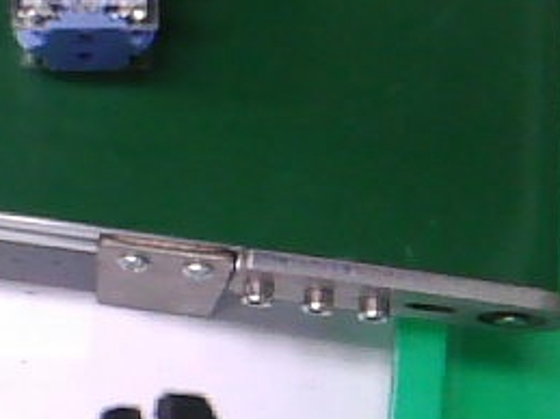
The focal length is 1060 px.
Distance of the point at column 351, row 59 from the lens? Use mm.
269 mm
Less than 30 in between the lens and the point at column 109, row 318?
yes
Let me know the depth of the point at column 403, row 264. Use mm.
256 mm
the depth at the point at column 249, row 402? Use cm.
31.0 cm
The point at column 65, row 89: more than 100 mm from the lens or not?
yes
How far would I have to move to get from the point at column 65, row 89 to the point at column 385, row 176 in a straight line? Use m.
0.080 m
